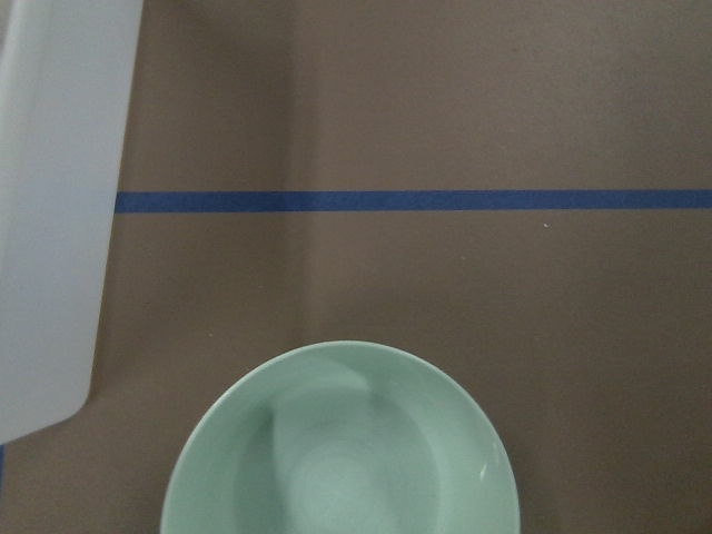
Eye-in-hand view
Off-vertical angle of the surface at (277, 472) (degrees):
82 degrees
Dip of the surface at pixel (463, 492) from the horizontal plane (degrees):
54 degrees
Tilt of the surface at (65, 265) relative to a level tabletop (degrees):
79 degrees
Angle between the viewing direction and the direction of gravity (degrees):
13 degrees
